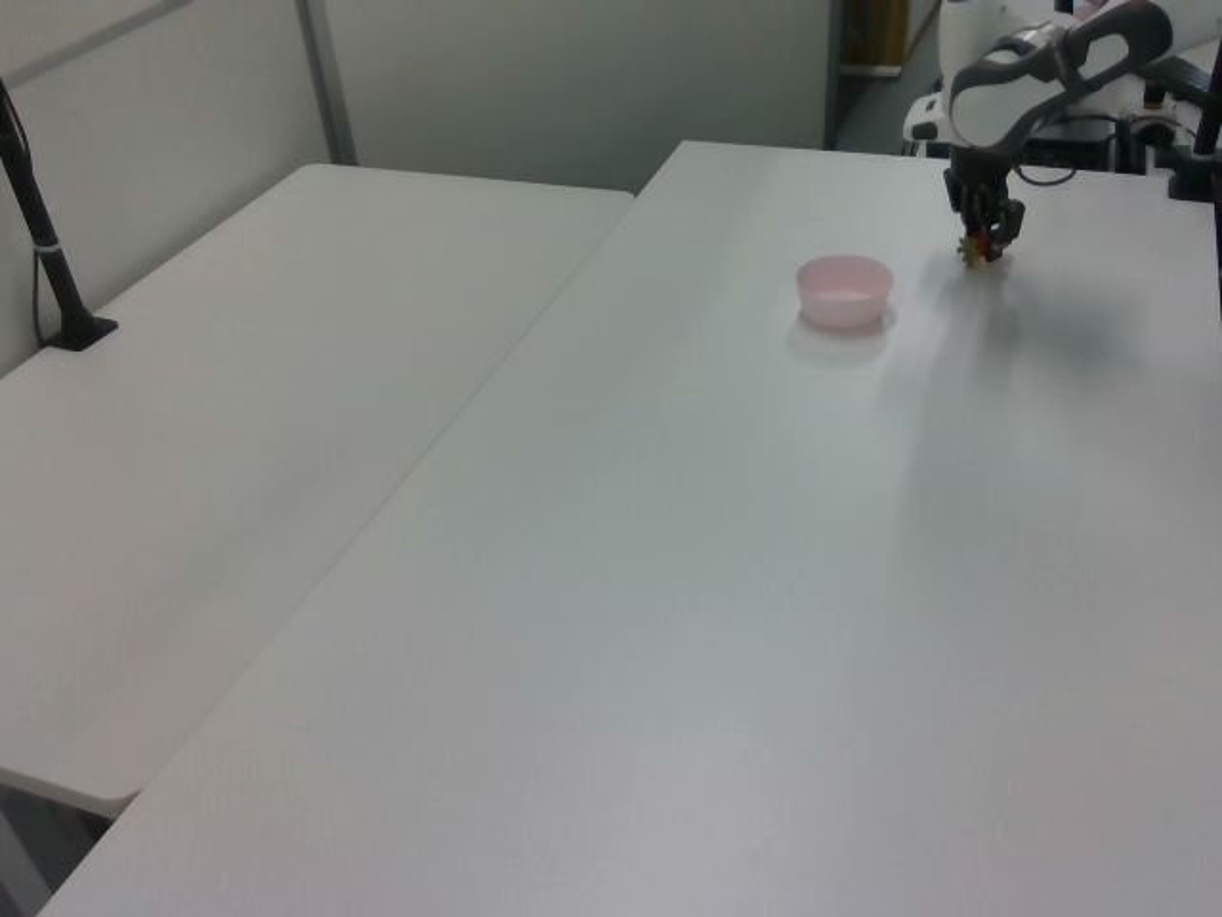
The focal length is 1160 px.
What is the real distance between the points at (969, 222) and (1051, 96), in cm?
35.9
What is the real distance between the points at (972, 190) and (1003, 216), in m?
0.07
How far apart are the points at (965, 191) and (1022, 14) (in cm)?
25.6
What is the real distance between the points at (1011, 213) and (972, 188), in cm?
6.9
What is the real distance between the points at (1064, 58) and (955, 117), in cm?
13.9
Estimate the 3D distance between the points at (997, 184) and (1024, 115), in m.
0.23
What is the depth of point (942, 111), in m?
1.37
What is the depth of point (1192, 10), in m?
1.04
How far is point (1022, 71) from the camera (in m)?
1.16
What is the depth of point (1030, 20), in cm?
124.0
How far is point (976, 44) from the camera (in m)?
1.28
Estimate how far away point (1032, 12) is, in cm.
124.2
